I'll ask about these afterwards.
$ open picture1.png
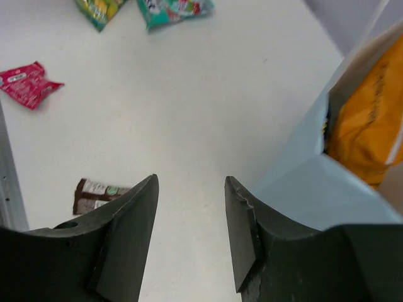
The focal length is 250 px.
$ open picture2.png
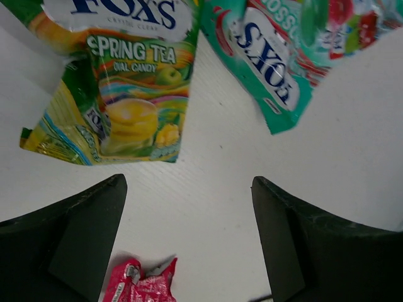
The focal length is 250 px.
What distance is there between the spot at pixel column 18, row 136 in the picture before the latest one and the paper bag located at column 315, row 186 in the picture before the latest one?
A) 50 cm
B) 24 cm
A)
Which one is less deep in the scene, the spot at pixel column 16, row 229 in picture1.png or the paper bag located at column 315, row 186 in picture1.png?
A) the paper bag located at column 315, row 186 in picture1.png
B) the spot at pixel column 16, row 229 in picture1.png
A)
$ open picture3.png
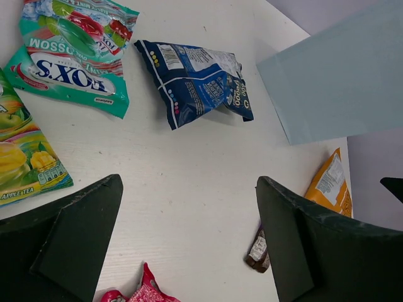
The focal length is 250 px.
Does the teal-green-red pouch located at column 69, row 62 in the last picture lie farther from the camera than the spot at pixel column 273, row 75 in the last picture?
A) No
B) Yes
A)
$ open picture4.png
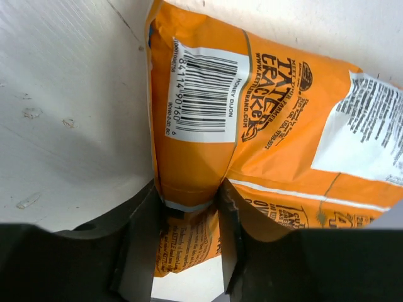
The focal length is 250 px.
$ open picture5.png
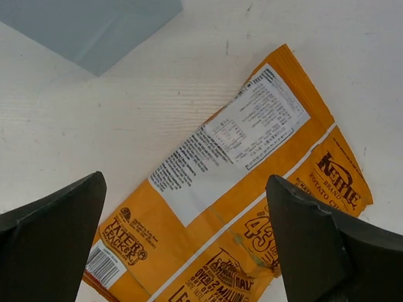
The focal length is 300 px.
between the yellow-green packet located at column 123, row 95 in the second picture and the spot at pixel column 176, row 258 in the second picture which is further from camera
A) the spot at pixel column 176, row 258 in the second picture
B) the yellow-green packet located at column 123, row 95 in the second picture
A)
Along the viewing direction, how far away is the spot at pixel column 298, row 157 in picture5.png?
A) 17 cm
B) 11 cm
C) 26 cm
C)
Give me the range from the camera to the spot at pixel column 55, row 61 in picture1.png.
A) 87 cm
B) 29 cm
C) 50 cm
C)
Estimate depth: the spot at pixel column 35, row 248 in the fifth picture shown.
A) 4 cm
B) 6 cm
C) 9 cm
C)
